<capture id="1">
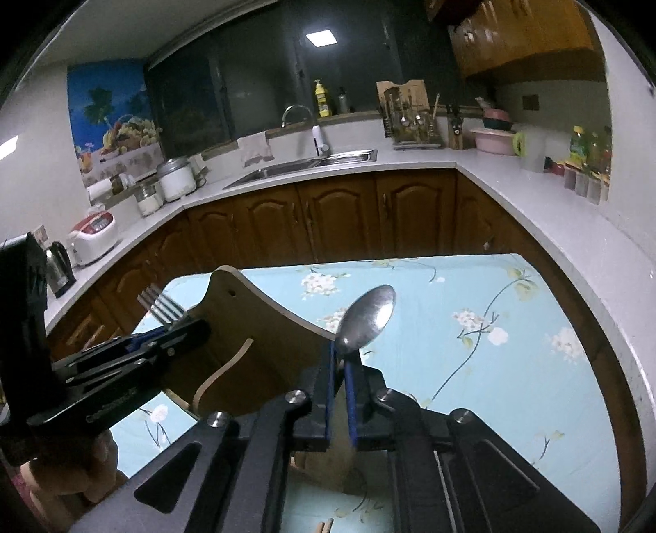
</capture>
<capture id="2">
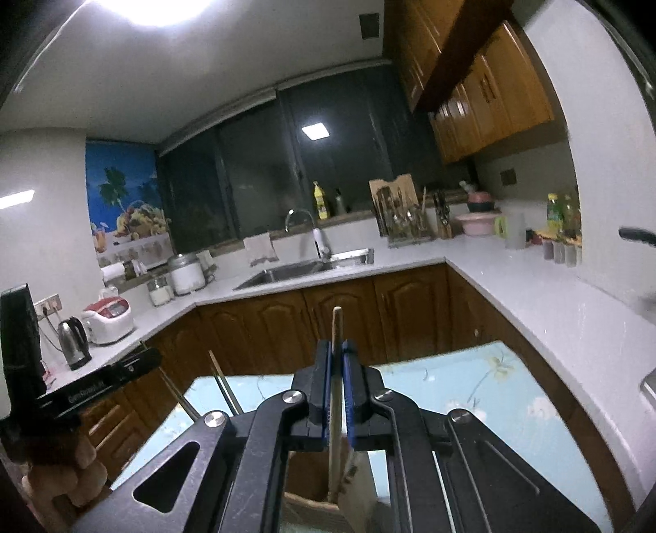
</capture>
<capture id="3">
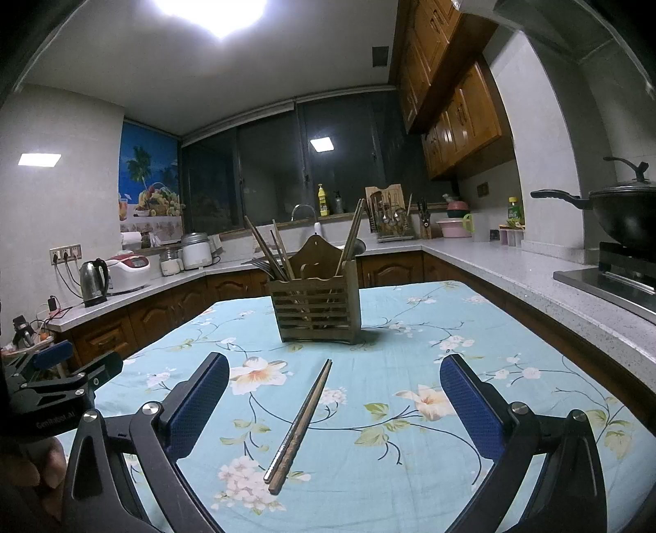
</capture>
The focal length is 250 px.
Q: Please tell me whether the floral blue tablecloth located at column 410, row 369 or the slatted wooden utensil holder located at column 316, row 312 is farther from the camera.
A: the slatted wooden utensil holder
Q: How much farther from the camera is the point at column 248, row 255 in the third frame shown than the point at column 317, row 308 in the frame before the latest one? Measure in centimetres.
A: 84.1 cm
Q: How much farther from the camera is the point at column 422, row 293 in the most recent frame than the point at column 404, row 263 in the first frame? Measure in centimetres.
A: 19.6 cm
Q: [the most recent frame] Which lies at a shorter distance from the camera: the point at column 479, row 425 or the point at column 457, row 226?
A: the point at column 479, row 425
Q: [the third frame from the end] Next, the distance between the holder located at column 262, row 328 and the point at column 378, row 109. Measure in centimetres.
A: roughly 166.6 cm
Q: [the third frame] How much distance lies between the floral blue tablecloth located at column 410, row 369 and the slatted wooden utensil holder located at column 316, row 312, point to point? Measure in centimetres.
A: roughly 18.5 cm
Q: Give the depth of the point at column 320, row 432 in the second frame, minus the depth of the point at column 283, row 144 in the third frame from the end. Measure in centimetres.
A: -140.0 cm
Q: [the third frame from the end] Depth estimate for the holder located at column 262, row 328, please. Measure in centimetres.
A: roughly 14.9 cm
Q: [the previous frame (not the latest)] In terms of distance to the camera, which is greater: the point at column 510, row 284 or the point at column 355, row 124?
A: the point at column 355, row 124
